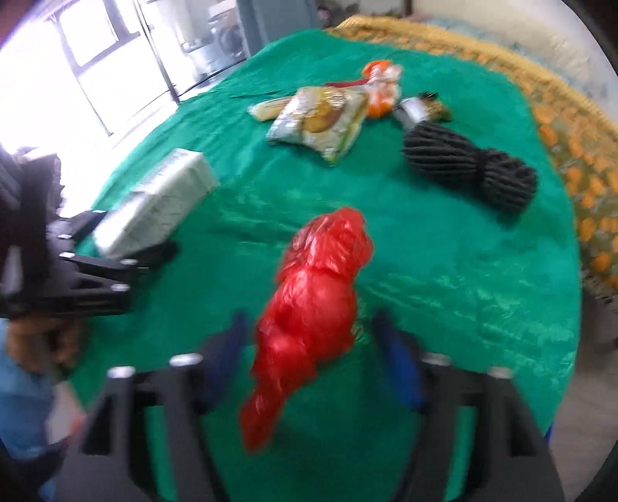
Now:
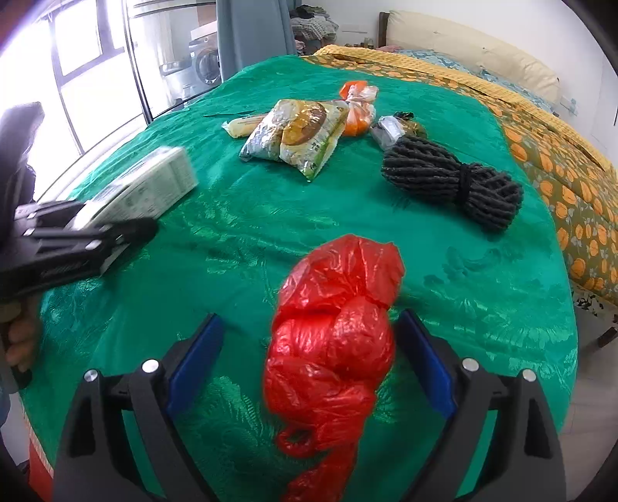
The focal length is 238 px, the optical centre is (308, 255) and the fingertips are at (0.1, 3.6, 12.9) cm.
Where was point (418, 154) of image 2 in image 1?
[436, 136]
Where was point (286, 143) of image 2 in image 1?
[310, 130]
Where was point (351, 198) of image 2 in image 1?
[372, 182]
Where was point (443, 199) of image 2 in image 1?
[460, 178]
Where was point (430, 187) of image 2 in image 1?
[447, 166]
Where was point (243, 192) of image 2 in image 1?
[270, 178]
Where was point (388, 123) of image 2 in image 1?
[410, 106]
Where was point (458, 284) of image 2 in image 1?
[464, 272]
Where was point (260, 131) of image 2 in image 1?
[285, 118]
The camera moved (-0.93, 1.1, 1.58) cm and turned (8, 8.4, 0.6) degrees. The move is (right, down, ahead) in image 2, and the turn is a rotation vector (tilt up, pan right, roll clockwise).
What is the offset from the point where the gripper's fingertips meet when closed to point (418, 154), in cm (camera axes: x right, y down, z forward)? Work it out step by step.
Same point in image 1: (436, 136)
Lens distortion: too large to triangulate
Depth by eye ≈ 14.5 cm
Right of the camera ≈ 7.8 cm
Down from the camera ≈ -7.1 cm
Offset = (right, down, depth) - fingertips = (7.8, -7.1, 14.5) - (0.1, 3.6, 12.9) = (7.7, -10.7, 1.6) cm
Would the fingertips close on that exact spot? no
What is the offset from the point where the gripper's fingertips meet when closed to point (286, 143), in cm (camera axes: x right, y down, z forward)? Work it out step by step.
Same point in image 1: (310, 130)
Lens distortion: too large to triangulate
Depth by eye ≈ 17.5 cm
Right of the camera ≈ -1.8 cm
Down from the camera ≈ -8.9 cm
Offset = (right, down, depth) - fingertips = (-1.8, -8.9, 17.5) - (0.1, 3.6, 12.9) = (-1.9, -12.5, 4.6) cm
Would the fingertips close on that exact spot? no
